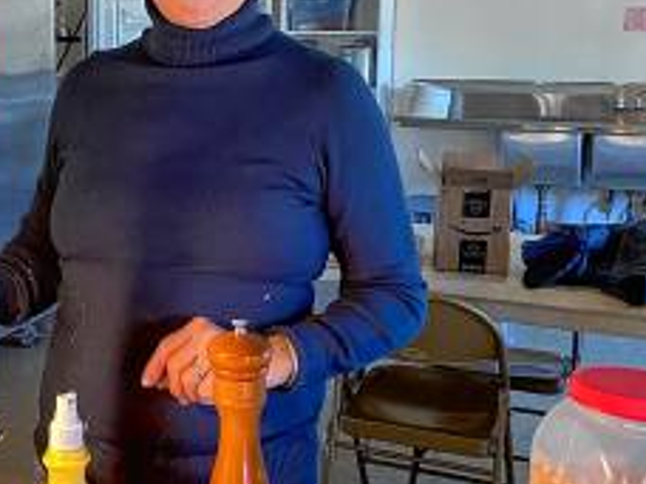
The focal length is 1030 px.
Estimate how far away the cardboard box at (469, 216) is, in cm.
302.5
